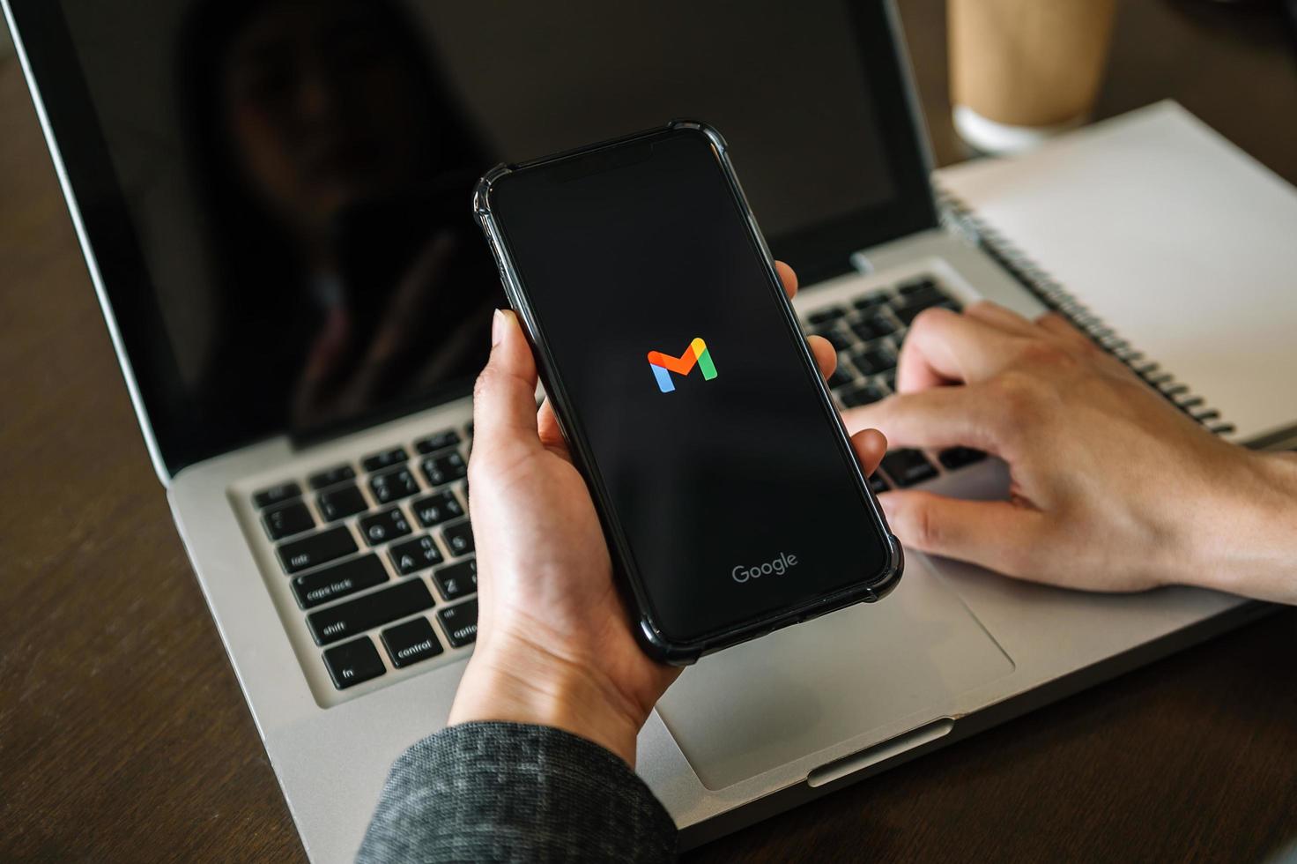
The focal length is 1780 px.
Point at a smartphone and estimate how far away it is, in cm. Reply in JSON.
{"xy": [684, 390], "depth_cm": 54.2}
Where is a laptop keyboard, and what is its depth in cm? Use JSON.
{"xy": [423, 536], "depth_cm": 59.5}
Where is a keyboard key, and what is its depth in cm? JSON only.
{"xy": [368, 611], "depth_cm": 57.3}
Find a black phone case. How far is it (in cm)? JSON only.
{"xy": [582, 451], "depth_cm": 53.0}
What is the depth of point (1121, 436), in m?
0.585
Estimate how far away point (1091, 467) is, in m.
0.577
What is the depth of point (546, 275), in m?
0.549
